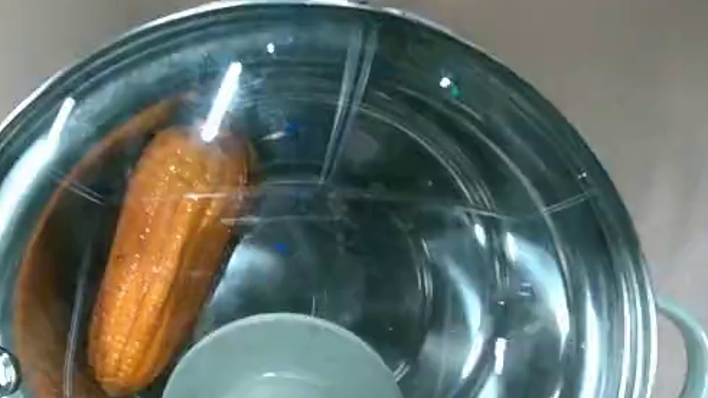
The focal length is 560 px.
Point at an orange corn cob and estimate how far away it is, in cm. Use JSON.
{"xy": [162, 261], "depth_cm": 22.8}
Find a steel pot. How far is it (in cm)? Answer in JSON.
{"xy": [698, 372], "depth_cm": 21.7}
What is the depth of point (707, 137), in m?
0.306
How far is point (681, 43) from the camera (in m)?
0.296
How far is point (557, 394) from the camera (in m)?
0.199
